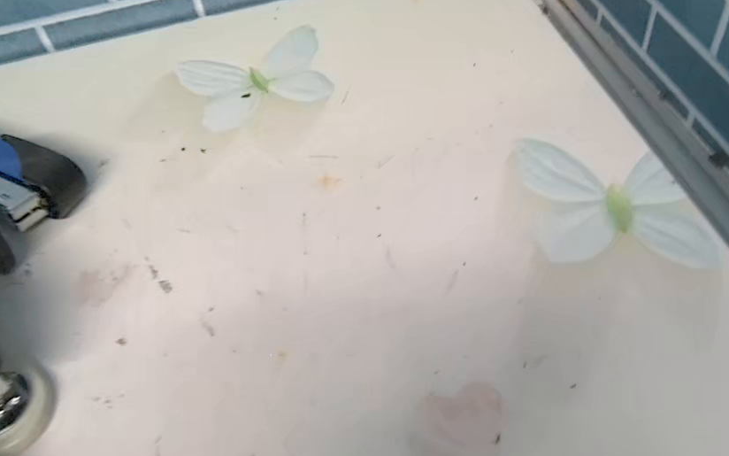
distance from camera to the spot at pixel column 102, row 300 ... 0.31 m
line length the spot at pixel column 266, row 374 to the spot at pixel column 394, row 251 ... 0.09 m
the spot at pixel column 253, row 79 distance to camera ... 0.41 m
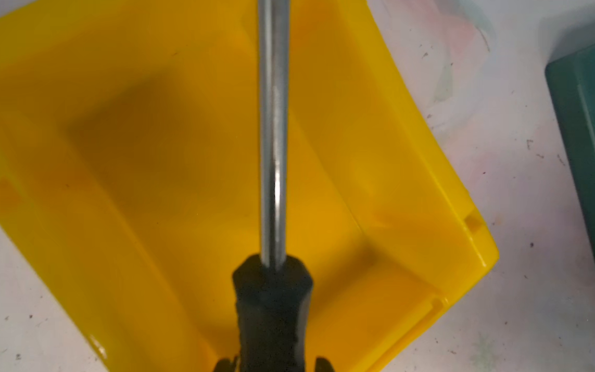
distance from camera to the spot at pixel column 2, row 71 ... 0.08 m
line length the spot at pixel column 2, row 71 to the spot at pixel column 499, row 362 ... 0.29 m
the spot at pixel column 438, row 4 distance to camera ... 0.22 m
